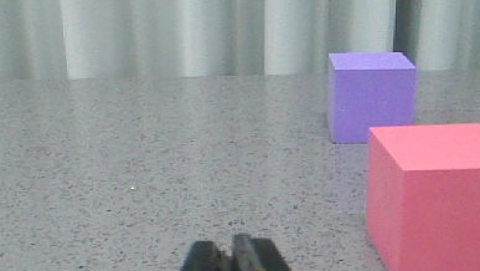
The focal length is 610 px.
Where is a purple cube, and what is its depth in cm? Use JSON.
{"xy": [370, 95], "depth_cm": 46.5}
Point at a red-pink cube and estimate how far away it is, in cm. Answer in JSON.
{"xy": [448, 202], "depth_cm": 27.6}
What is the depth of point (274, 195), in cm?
39.0
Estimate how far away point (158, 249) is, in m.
0.33
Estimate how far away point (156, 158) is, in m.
0.46
